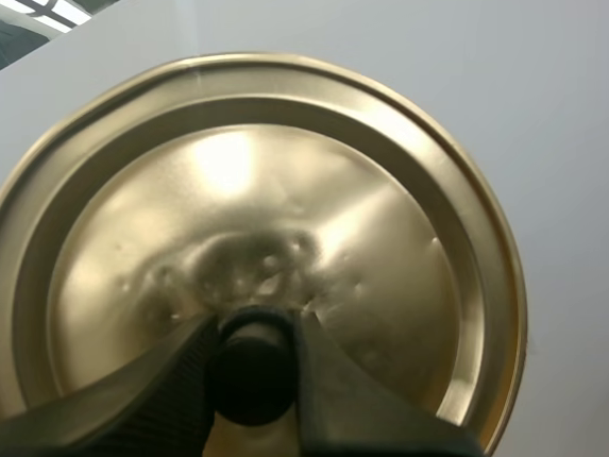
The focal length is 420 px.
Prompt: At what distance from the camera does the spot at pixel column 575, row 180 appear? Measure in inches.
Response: 11.7 in

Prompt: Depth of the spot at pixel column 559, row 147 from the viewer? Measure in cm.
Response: 29.6 cm

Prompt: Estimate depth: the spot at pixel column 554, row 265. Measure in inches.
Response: 11.5 in

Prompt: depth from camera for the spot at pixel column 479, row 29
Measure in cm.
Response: 29.6 cm

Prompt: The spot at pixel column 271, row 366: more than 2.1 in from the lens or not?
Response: Yes

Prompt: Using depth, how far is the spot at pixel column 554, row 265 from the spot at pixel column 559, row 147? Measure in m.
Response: 0.085 m

